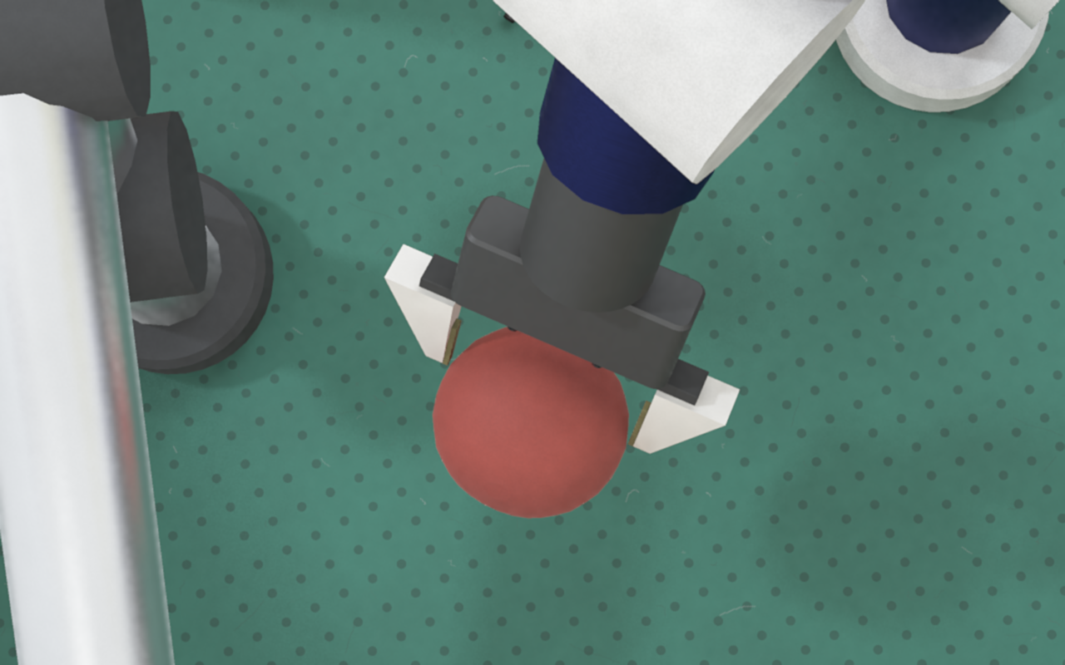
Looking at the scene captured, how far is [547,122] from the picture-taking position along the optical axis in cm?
61.0

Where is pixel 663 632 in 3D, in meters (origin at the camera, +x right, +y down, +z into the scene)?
(0.064, 0.146, 0.938)

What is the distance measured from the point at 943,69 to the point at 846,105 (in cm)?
5.5

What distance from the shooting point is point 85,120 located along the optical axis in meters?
0.69

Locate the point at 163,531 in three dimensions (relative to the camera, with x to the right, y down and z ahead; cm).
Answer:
(-18.1, 9.8, 94.6)

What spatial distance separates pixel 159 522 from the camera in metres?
0.95

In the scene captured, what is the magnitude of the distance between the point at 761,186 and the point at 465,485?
28.5cm

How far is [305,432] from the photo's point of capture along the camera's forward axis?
951mm

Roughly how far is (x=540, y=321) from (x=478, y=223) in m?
0.04

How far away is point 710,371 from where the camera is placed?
951mm

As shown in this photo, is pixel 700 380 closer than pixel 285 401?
Yes

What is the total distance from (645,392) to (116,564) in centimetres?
32.7

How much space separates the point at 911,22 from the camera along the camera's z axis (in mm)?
910

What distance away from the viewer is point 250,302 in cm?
92.4

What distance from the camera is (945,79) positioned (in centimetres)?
93.0

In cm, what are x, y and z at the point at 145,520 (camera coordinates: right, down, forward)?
(-14.4, 7.0, 71.6)

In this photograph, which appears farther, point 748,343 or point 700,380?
point 748,343

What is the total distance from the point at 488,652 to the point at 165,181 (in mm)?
313

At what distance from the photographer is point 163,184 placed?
0.74 meters

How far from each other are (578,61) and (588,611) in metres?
0.43
